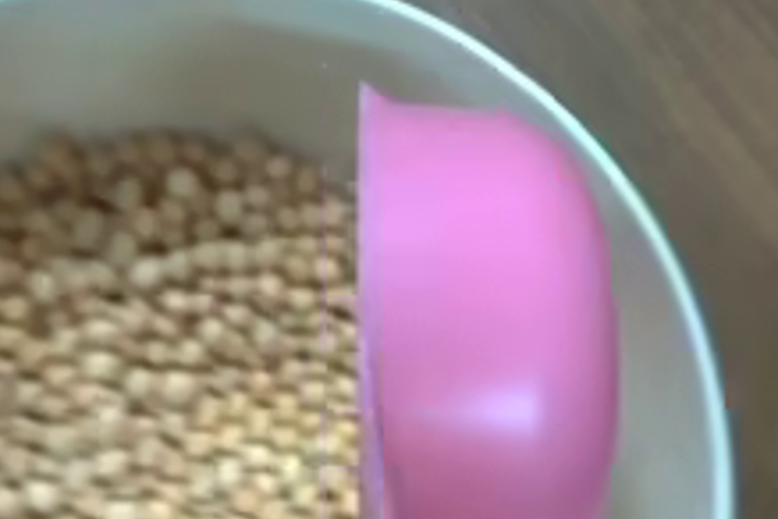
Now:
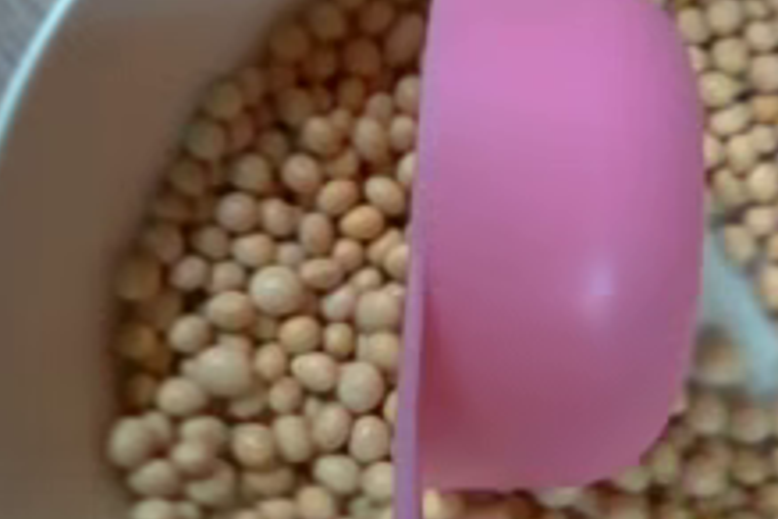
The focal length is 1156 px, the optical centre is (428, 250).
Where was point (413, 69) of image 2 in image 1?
[78, 223]
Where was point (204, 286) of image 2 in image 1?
out of view
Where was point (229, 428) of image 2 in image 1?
out of view
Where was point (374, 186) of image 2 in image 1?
[27, 313]
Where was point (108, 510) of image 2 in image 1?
out of view
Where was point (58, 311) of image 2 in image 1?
out of view
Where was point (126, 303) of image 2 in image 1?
out of view
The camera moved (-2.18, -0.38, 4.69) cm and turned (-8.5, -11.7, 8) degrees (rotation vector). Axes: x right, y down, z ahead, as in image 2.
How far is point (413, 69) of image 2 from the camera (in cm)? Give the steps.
Same point in image 1: (78, 223)
Lens distortion: small
Without the rotation = (78, 223) rotated by (8.5, 11.7, -8) degrees = (309, 86)
Parallax in x = 309 - 413 = -104 px
Pixels from centre = 309 - 428 = -119 px
Depth = (focal length · move right - pixels from centre · move ahead) / parallax = (1156 · (-2.18) - (-119) · 4.69) / (-104) = (-2520.08 - (-558.11)) / (-104) = -1961.97 / (-104) = 18.9 cm
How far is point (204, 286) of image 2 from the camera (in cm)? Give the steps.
Same point in image 1: out of view, so can't triangulate
Depth by eye ≈ 17.4 cm
